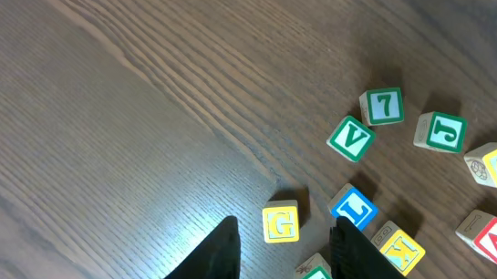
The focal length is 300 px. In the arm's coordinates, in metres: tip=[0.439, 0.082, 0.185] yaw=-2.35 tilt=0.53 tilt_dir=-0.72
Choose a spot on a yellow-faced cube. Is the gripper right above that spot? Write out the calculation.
Yellow-faced cube: pixel (279, 211)
Spot straight below the gripper: (288, 179)
Gap right in the picture ~ -0.007 m
Gap up in the picture ~ -0.024 m
Picture right, in the arm's axes = (cos(yaw), sin(yaw)) = (cos(-2.35), sin(-2.35)) = (-0.703, -0.711)
Picture up, in the arm's axes = (-sin(yaw), cos(yaw)) = (0.711, -0.703)
Move = gap right * picture right + gap up * picture up = -0.007 * (-0.703, -0.711) + (-0.024) * (0.711, -0.703) = (-0.012, 0.022) m
Target = tip + move = (0.439, 0.082) + (-0.012, 0.022) = (0.427, 0.104) m
Length of the move = sqrt((-0.012)**2 + 0.022**2) = 0.025 m
Lined up (within 0.02 m)? 0.025 >= 0.02, so no
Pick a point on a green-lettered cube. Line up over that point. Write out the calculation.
Green-lettered cube: pixel (352, 137)
Spot straight below the gripper: (288, 179)
Gap right in the picture ~ 0.055 m
Gap up in the picture ~ 0.039 m
Picture right, in the arm's axes = (cos(yaw), sin(yaw)) = (cos(-2.35), sin(-2.35)) = (-0.703, -0.711)
Picture up, in the arm's axes = (-sin(yaw), cos(yaw)) = (0.711, -0.703)
Move = gap right * picture right + gap up * picture up = 0.055 * (-0.703, -0.711) + 0.039 * (0.711, -0.703) = (-0.011, -0.067) m
Target = tip + move = (0.439, 0.082) + (-0.011, -0.067) = (0.428, 0.015) m
Length of the move = sqrt((-0.011)**2 + (-0.067)**2) = 0.068 m
Lined up already (within 0.02 m)? 0.068 >= 0.02, so no
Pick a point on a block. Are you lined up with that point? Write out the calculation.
Block: pixel (494, 160)
Spot straight below the gripper: (288, 179)
Gap right in the picture ~ 0.174 m
Gap up in the picture ~ 0.020 m
Picture right, in the arm's axes = (cos(yaw), sin(yaw)) = (cos(-2.35), sin(-2.35)) = (-0.703, -0.711)
Picture up, in the arm's axes = (-sin(yaw), cos(yaw)) = (0.711, -0.703)
Move = gap right * picture right + gap up * picture up = 0.174 * (-0.703, -0.711) + 0.020 * (0.711, -0.703) = (-0.108, -0.138) m
Target = tip + move = (0.439, 0.082) + (-0.108, -0.138) = (0.331, -0.056) m
Length of the move = sqrt((-0.108)**2 + (-0.138)**2) = 0.175 m
Lined up (within 0.02 m)? 0.175 >= 0.02, so no
